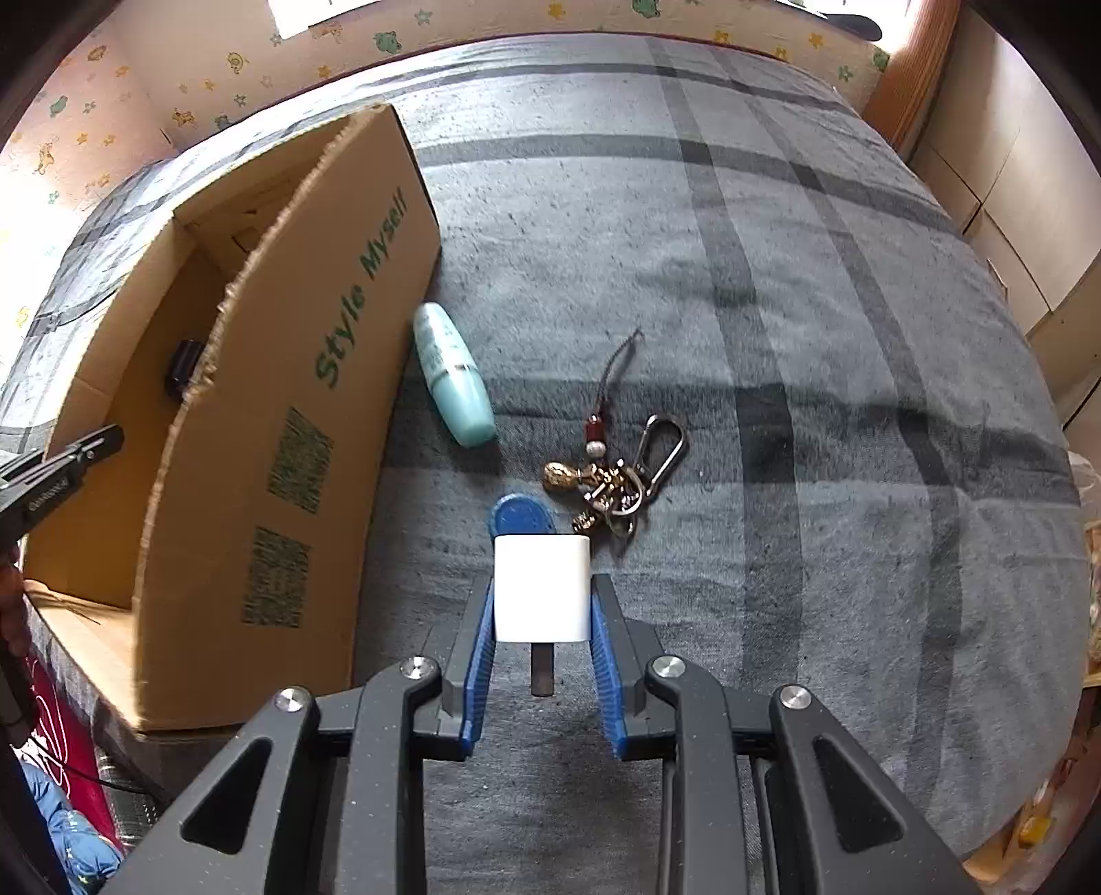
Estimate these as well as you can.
Q1. How wide is the teal bottle where the fingers would close on it (cm)?
A1. ~2.6cm

Q2. Given the blue tag and the box, return the one farther from the camera.
A2. the blue tag

Q3. what is distance of the white charger block to the camera
Use cm.
A3. ~10.5cm

